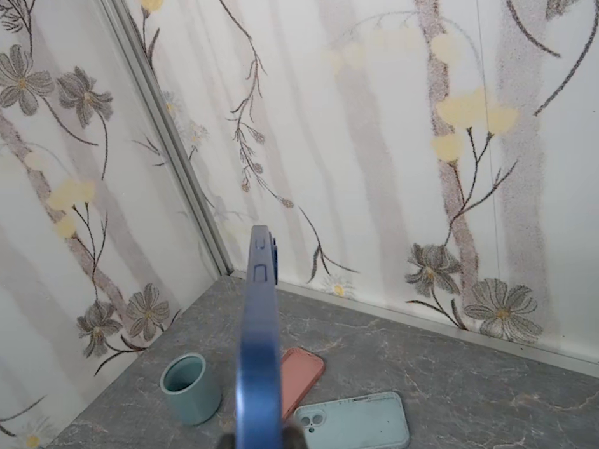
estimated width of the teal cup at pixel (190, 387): 7.5 centimeters
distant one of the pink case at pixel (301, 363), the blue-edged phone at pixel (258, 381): The pink case
